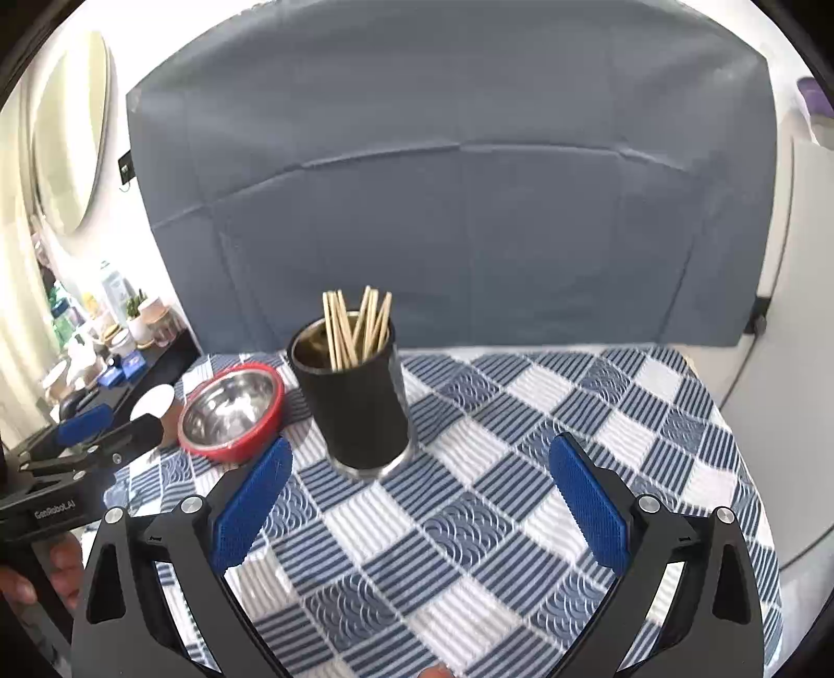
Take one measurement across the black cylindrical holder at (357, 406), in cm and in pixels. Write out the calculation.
Real size ≈ 9.6 cm
Edges: (308, 406), (403, 388)
Apparent size = √((403 − 308)² + (406 − 388)²) = 97 px
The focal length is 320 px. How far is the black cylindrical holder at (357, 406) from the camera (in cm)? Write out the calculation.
Depth = focal length × real size / apparent size = 320 × 9.6 / 97 = 31.7 cm
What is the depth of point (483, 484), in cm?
32.5
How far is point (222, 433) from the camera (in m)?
0.403
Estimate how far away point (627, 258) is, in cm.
37.3
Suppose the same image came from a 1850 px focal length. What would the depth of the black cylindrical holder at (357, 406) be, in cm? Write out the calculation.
Depth = focal length × real size / apparent size = 1850 × 9.6 / 97 = 183.1 cm
